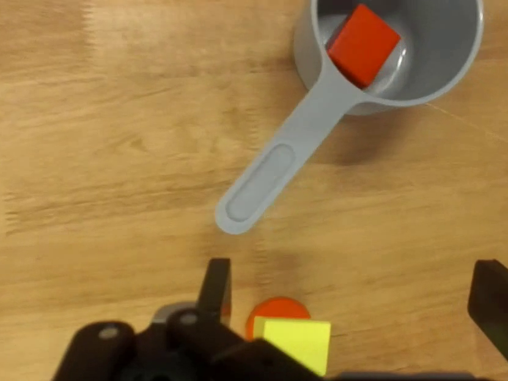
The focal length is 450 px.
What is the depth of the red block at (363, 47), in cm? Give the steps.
Physical span ≈ 2.8 cm
Endpoints: (339, 30), (384, 63)
Apparent span = sqrt((384 - 339)^2 + (63 - 30)^2) = 56 px
Distance from the camera = focal length * physical span / apparent span = 450 * 2.8 / 56 = 22.5 cm
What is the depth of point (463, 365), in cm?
28.6
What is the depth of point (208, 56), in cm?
24.7
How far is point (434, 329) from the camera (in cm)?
28.1
